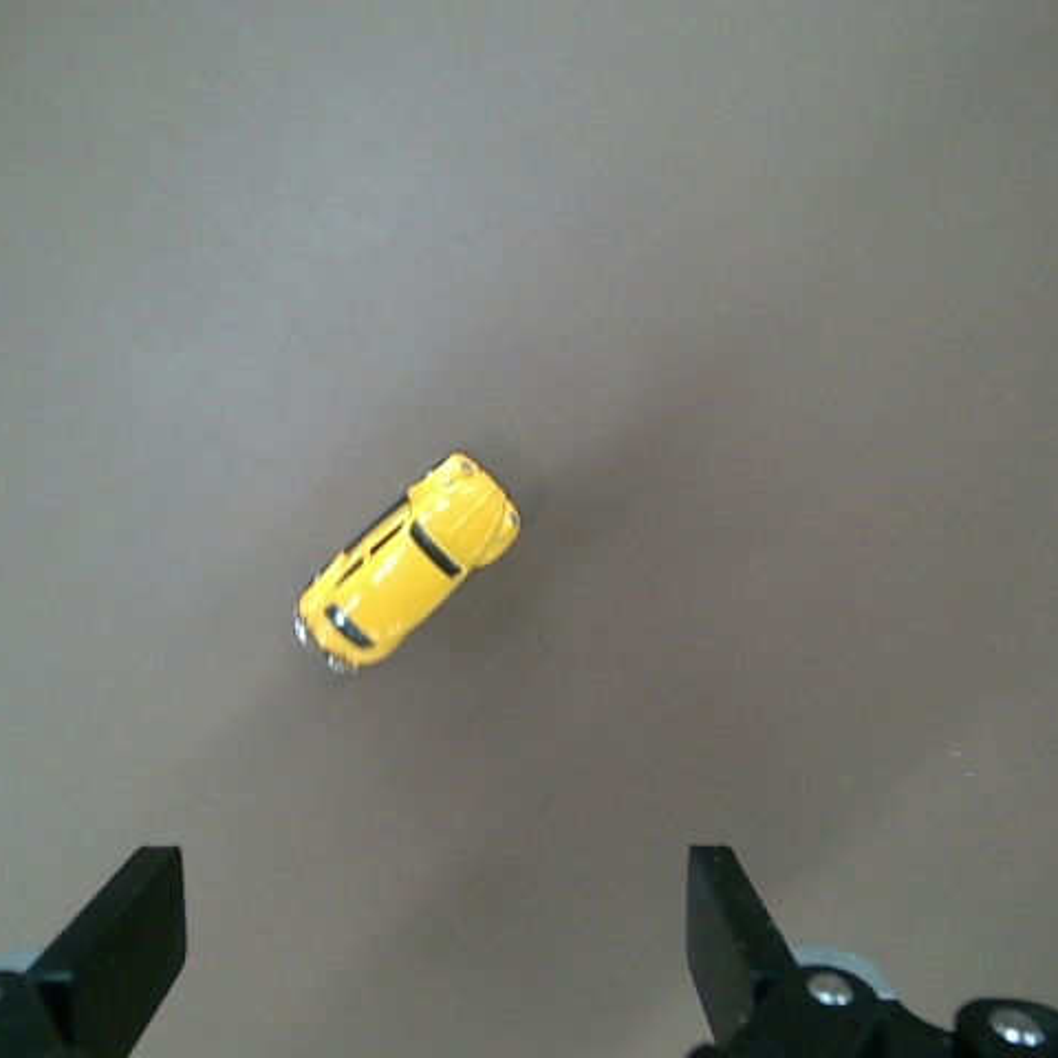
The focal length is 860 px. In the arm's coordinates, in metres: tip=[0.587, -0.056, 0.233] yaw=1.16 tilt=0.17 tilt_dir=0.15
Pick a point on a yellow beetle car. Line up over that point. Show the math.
Yellow beetle car: at (452, 523)
Going straight down, the gripper lands at: (424, 576)
Gap right in the image ≈ 0.013 m
Gap up in the image ≈ 0.021 m
Image right, in the arm's axes = (cos(yaw), sin(yaw)) = (cos(1.16), sin(1.16)) = (0.399, 0.917)
Image up, in the arm's axes = (-sin(yaw), cos(yaw)) = (-0.917, 0.399)
Move = gap right × image right + gap up × image up = 0.013 × (0.399, 0.917) + 0.021 × (-0.917, 0.399) = (-0.014, 0.020) m
Target = tip + move = (0.587, -0.056) + (-0.014, 0.020) = (0.573, -0.036) m
Distance to move = √((-0.014)² + 0.020²) = 0.024 m
Lined up before the move (within 0.02 m)? 0.024 ≥ 0.02, so no
